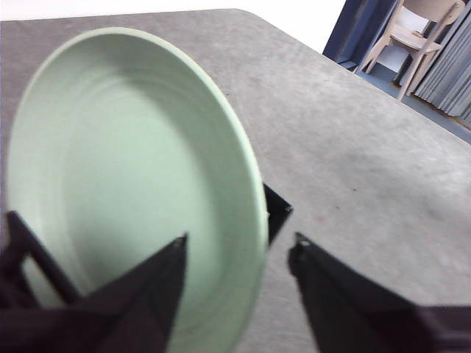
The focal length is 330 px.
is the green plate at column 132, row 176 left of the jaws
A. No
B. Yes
B
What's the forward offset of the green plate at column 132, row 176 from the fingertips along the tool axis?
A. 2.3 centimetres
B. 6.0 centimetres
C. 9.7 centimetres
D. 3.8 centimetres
C
